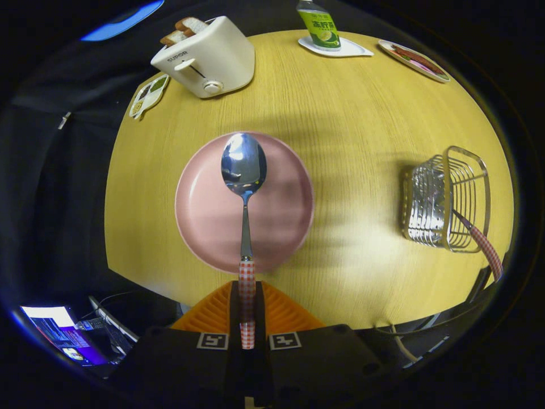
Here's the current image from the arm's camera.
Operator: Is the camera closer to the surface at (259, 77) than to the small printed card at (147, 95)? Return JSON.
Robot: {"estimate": true}
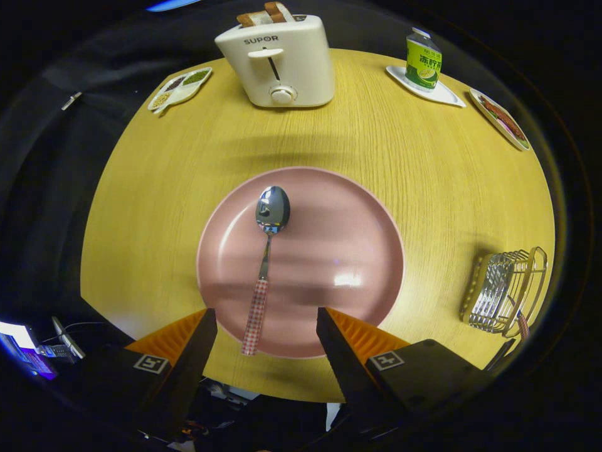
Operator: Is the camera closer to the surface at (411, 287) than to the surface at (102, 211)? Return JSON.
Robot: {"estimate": true}
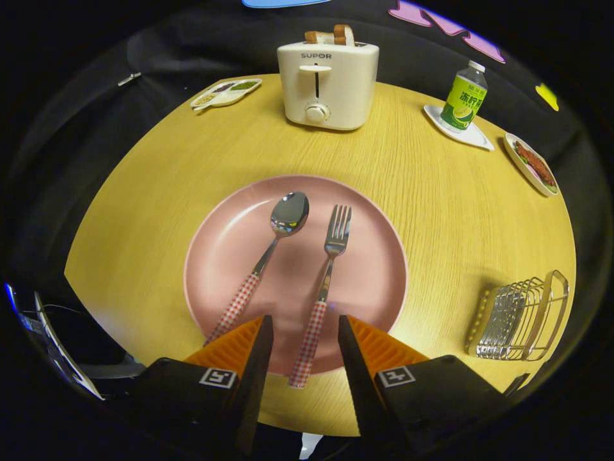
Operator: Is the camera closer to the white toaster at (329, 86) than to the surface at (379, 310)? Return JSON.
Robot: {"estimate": false}
